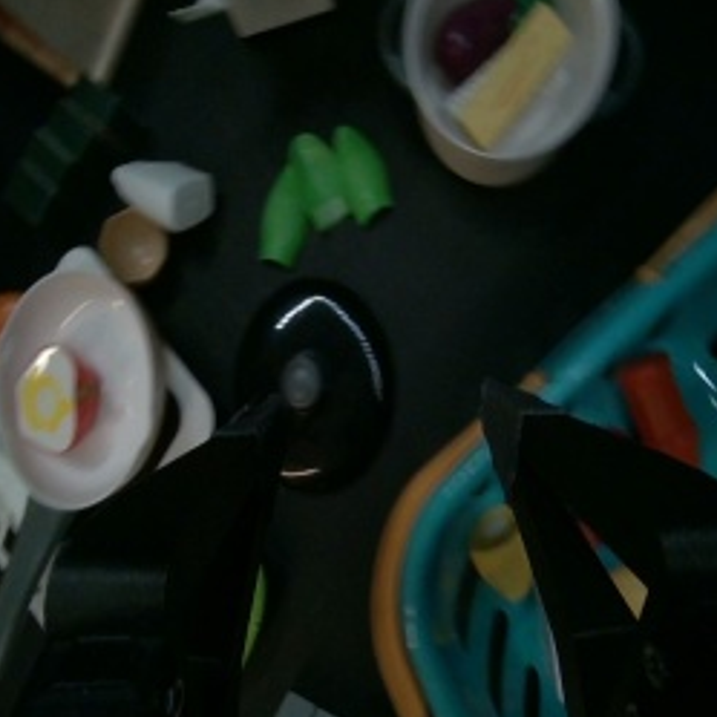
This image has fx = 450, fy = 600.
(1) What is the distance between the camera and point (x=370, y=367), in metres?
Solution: 0.317 m
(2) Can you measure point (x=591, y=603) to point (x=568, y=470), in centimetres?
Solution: 2.8 cm
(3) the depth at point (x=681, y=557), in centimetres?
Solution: 7.0 cm
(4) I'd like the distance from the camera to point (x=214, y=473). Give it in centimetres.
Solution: 9.6 cm
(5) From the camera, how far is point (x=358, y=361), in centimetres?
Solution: 31.7 cm
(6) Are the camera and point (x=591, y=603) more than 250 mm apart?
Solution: Nope
